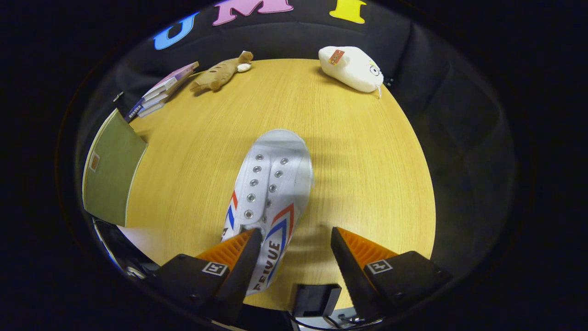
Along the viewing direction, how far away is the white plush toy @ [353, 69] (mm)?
I'd say 253 millimetres.
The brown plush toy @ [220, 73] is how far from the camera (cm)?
The camera is 31.3 centimetres from the brown plush toy @ [220, 73].
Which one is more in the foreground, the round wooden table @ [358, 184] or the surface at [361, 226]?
Going with the surface at [361, 226].
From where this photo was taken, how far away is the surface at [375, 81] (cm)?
About 26.8 centimetres.
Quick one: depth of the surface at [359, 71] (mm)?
About 254 millimetres from the camera.
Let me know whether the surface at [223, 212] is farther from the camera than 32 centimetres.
No
